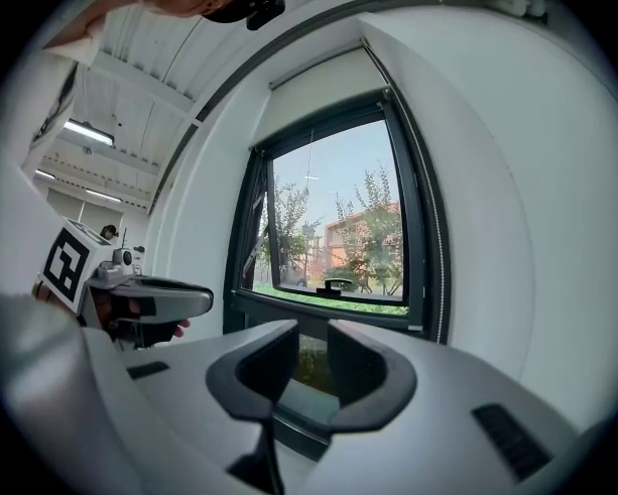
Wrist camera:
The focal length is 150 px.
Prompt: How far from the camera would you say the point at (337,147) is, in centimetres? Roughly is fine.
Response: The camera is 62 cm from the point at (337,147).

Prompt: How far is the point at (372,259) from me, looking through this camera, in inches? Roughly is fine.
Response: I'd estimate 22 in.

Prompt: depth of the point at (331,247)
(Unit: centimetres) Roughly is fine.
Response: About 65 cm from the camera.

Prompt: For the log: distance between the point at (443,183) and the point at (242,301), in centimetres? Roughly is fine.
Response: approx 76 cm

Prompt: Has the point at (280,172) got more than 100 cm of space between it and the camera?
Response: No

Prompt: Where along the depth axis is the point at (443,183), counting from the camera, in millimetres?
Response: About 243 mm from the camera.

